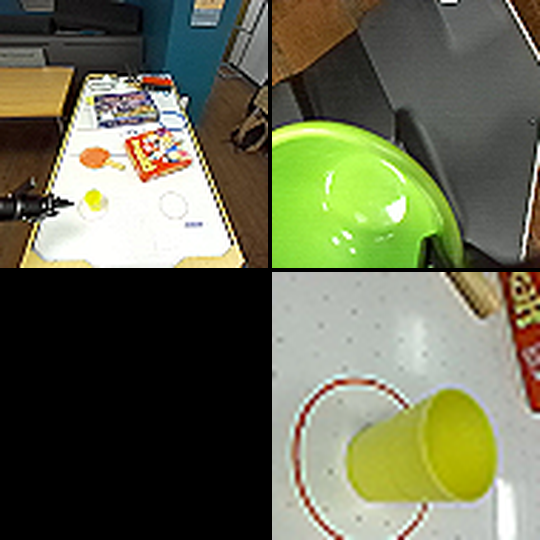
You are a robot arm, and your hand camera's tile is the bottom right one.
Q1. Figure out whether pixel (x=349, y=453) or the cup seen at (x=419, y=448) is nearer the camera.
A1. Should be the cup seen at (x=419, y=448).

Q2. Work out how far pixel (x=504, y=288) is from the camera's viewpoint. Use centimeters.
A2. 52 centimeters from the camera.

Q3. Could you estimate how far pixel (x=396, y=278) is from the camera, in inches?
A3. Looks like 15 inches.

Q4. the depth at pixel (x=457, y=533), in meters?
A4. Estimated at 0.36 meters.

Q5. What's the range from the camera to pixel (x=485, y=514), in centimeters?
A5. 39 centimeters from the camera.

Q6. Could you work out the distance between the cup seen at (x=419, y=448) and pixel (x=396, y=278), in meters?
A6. Roughly 0.21 meters.

